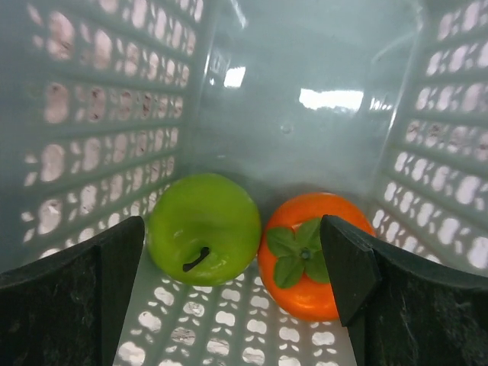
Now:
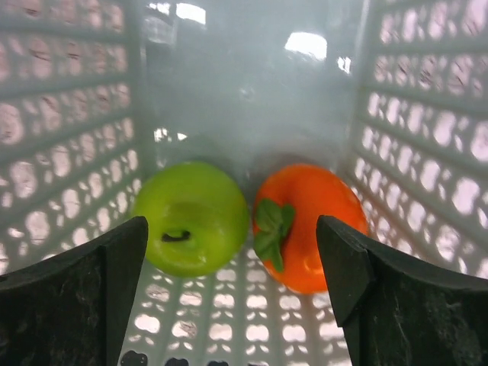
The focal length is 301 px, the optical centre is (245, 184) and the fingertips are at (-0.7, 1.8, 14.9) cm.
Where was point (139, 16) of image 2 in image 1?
[200, 73]
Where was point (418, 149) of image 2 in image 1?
[440, 204]
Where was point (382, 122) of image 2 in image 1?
[407, 174]
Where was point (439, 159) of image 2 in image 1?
[459, 216]
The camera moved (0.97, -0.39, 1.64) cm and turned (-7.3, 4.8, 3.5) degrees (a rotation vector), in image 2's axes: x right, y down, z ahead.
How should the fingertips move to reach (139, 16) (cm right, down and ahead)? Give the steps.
Match in image 1: (200, 73)
Lens distortion: small
Corrected for the turn = (200, 73) rotated by (7.3, -4.8, -3.5) degrees = (162, 29)
Parallax in x = 162 - 139 = 23 px
Pixels from centre = 162 - 245 = -83 px
Depth = (focal length · move right - pixels from centre · move ahead) / parallax = (301 · 0.97 - (-83) · 1.64) / 23 = (291.97 - (-136.12)) / 23 = 428.09 / 23 = 18.6 cm
Right of the camera = (x - centre x) · depth / focal length = (139 - 245) · 18.6 / 301 = -6.6 cm
Down from the camera = (y - centre y) · depth / focal length = (16 - 184) · 18.6 / 301 = -10.4 cm
From the fingertips = (right, down, depth) - fingertips = (-6.6, -10.4, 18.6) - (-0.7, 1.8, 14.9) = (-5.9, -12.2, 3.7) cm
Between the fingers? no
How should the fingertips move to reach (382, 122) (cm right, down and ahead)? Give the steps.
Match in image 1: (407, 174)
Lens distortion: small
Corrected for the turn = (407, 174) rotated by (7.3, -4.8, -3.5) degrees = (376, 127)
Parallax in x = 376 - 382 = -6 px, too small to triangulate
Depth ≈ 17.9 cm
Right of the camera = (x - centre x) · depth / focal length = (382 - 245) · 17.9 / 301 = 8.1 cm
Down from the camera = (y - centre y) · depth / focal length = (122 - 184) · 17.9 / 301 = -3.7 cm
From the fingertips = (right, down, depth) - fingertips = (8.1, -3.7, 17.9) - (-0.7, 1.8, 14.9) = (8.8, -5.5, 3.0) cm
Between the fingers? no
